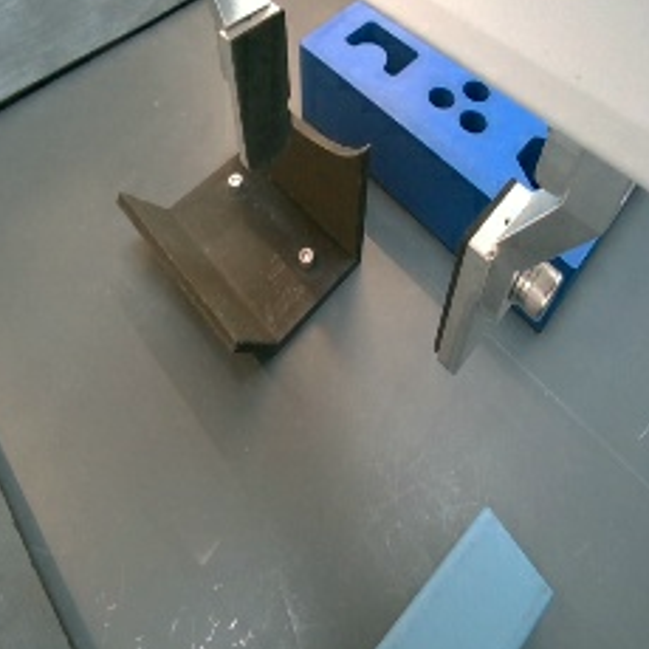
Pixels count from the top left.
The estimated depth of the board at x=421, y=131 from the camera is 0.285 m.
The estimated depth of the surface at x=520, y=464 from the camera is 0.244 m.
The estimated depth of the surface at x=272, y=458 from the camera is 0.246 m.
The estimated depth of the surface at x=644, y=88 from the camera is 0.055 m.
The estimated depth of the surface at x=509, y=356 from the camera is 0.272 m.
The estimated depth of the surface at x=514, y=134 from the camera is 0.285 m.
